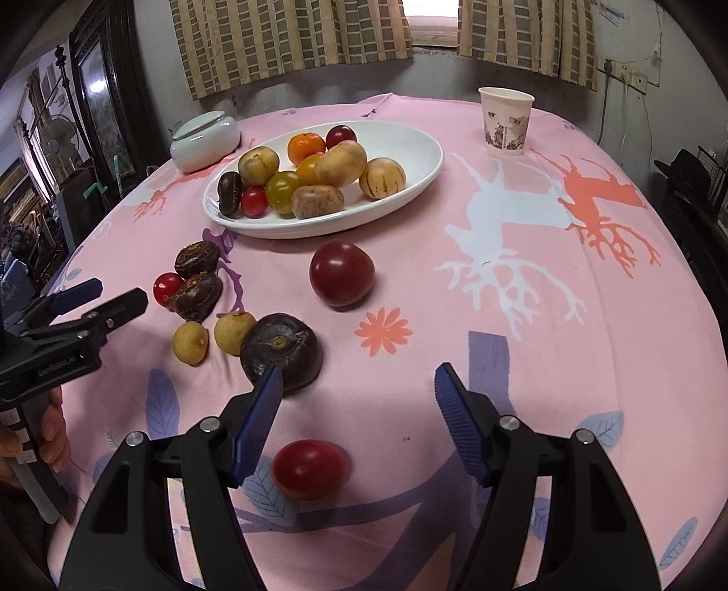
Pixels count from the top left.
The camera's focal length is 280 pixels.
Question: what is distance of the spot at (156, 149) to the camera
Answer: ~1012 mm

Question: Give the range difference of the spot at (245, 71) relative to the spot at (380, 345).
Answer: ~595 mm

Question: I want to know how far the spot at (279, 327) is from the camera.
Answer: ~149 mm

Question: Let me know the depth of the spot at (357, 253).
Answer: ~163 mm

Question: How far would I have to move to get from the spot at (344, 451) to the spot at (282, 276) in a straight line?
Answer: ~129 mm

